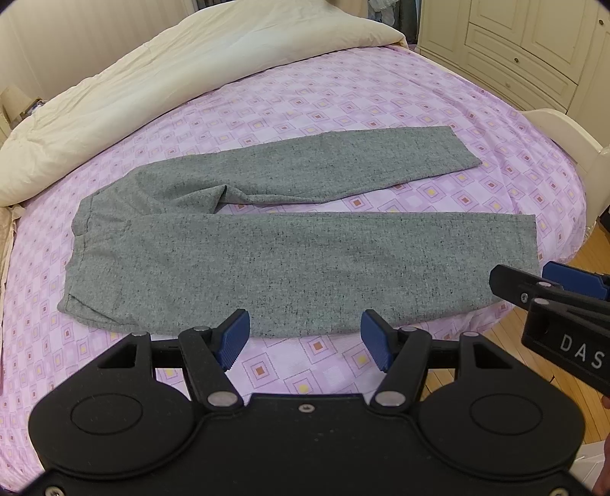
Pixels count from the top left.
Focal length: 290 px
distance from camera to point column 152, row 269 ... 374 mm.
distance from camera to the purple patterned bed sheet seen at column 343, row 99 ... 565 mm.
distance from camera to the cream duvet seen at column 153, row 84 ... 617 mm.
distance from camera to point column 154, row 200 ... 421 mm.
distance from camera to point column 397, row 371 ... 73 mm.
distance from camera to point column 314, row 57 ... 718 mm.
camera range to point column 157, row 72 ... 663 mm.
